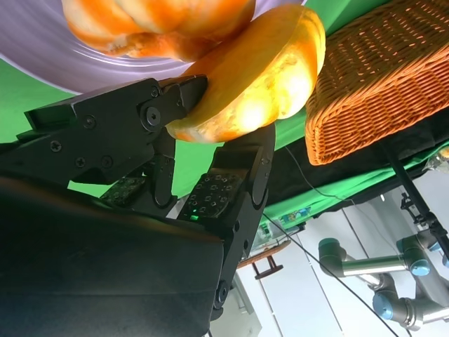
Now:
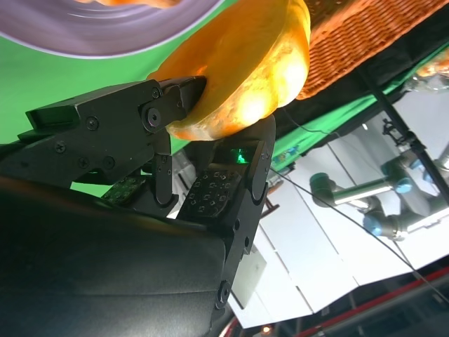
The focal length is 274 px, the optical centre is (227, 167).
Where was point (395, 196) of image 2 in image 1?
[410, 278]
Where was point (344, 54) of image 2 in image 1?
[364, 127]
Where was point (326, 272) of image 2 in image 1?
out of view
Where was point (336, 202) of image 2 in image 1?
[345, 273]
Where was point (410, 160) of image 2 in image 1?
[429, 241]
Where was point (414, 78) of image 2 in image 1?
[437, 158]
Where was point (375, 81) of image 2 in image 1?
[396, 155]
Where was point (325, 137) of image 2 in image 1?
[339, 203]
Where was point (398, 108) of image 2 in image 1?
[417, 186]
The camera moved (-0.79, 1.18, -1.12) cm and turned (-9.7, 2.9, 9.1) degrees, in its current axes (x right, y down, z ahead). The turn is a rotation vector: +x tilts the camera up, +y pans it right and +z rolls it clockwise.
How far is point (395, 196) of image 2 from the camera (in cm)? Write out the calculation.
Same point in image 1: (410, 278)
Lens distortion: small
Corrected for the turn = (410, 278) rotated by (9.7, -2.9, -9.1) degrees = (394, 198)
Parallax in y = 198 - 196 = 2 px, too small to triangulate
Depth by eye ≈ 162.0 cm
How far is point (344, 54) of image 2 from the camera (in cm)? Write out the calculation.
Same point in image 1: (364, 127)
Lens distortion: small
Corrected for the turn = (364, 127) rotated by (9.7, -2.9, -9.1) degrees = (341, 59)
Parallax in y = 59 - 54 = 5 px, too small to triangulate
Depth by eye ≈ 38.4 cm
